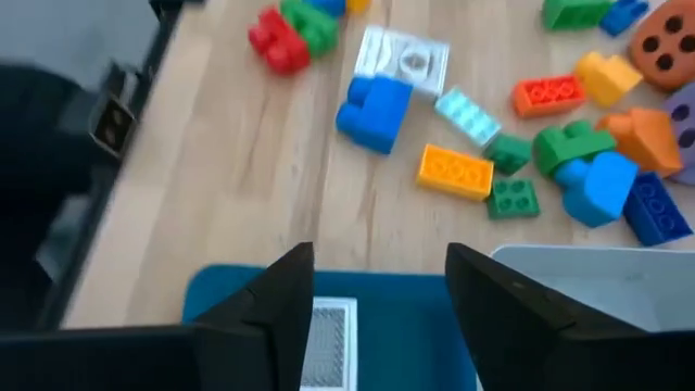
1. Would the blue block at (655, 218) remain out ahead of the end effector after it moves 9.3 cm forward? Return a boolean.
true
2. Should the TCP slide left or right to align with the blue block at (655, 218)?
right
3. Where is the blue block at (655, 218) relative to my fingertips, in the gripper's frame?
right: 26.3 cm, then down: 7.2 cm, then forward: 18.9 cm
